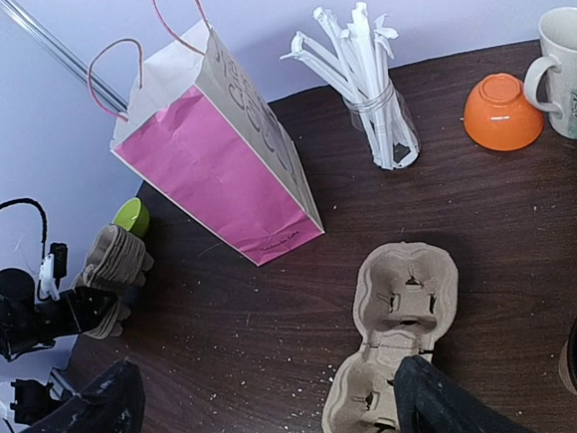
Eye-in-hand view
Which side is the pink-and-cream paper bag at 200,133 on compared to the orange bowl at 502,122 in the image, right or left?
left
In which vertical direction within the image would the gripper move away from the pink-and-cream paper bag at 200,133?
down
